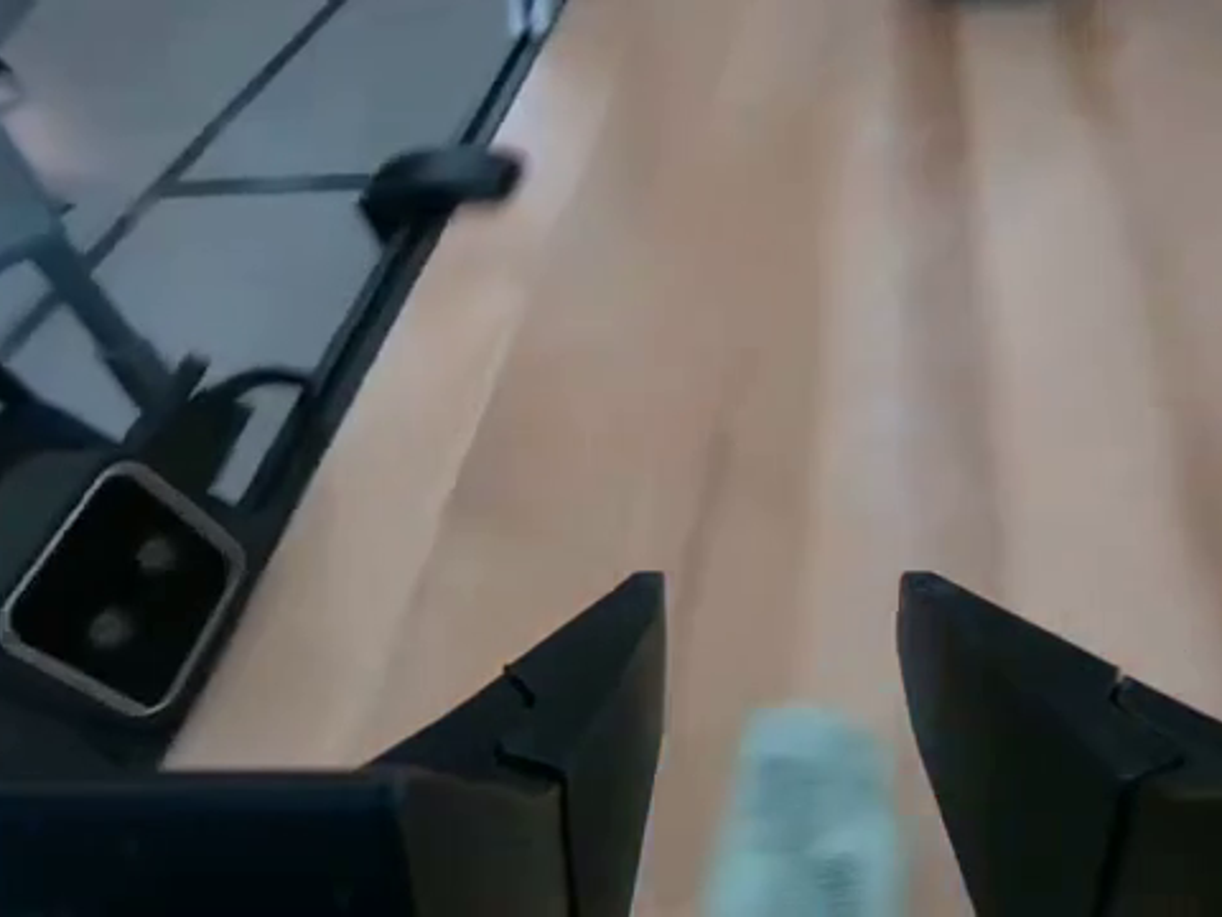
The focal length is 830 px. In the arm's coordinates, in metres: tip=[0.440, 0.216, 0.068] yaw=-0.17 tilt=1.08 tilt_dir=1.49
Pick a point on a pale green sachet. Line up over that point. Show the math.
Pale green sachet: pixel (803, 790)
Spot straight below the gripper: (810, 773)
Offset right in the image ~ -0.001 m
Offset up in the image ~ -0.003 m
Image right, in the arm's axes = (cos(yaw), sin(yaw)) = (cos(-0.17), sin(-0.17)) = (0.986, -0.169)
Image up, in the arm's axes = (-sin(yaw), cos(yaw)) = (0.169, 0.986)
Move = offset right * image right + offset up * image up = -0.001 * (0.986, -0.169) + (-0.003) * (0.169, 0.986) = (-0.001, -0.003) m
Target = tip + move = (0.440, 0.216) + (-0.001, -0.003) = (0.439, 0.213) m
Length of the move = sqrt((-0.001)**2 + (-0.003)**2) = 0.003 m
Lined up to begin with (within 0.02 m)? 0.003 < 0.02, so yes
